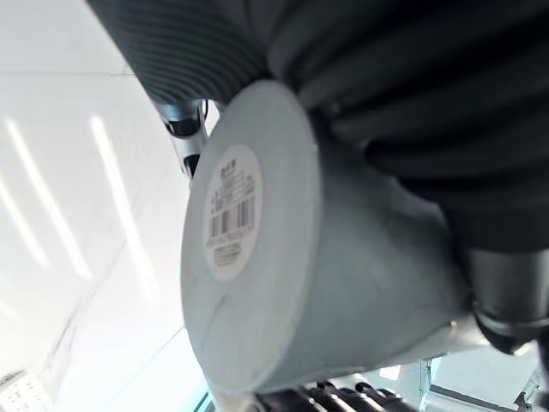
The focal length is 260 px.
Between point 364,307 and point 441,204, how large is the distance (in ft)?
0.10

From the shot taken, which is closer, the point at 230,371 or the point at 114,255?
the point at 230,371

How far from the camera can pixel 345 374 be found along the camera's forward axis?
7.2cm

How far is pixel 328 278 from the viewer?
2.25 inches

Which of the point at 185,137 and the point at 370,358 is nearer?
the point at 370,358

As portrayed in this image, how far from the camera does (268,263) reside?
63 millimetres

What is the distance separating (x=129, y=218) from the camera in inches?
27.53

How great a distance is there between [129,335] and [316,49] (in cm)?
95.2

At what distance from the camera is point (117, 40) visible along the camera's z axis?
7.4 cm

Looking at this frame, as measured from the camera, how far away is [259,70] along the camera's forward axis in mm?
74

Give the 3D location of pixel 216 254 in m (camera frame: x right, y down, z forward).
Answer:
(-0.022, 0.013, 0.082)

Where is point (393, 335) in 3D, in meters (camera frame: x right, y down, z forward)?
(0.030, 0.033, 0.071)

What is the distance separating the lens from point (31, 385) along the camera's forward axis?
1.878 feet

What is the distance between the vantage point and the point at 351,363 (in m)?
0.07

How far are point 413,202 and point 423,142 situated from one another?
1.8cm

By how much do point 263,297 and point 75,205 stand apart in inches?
28.32

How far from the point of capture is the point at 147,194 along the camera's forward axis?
718 millimetres

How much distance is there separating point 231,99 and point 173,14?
0.090 feet

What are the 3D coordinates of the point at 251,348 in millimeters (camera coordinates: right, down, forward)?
(-8, 34, 65)

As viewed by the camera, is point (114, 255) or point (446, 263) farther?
point (114, 255)

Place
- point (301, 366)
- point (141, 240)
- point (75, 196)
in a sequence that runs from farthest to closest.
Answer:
point (141, 240) > point (75, 196) > point (301, 366)

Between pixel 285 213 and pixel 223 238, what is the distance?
0.091 ft

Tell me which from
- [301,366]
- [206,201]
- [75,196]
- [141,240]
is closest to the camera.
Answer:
[301,366]
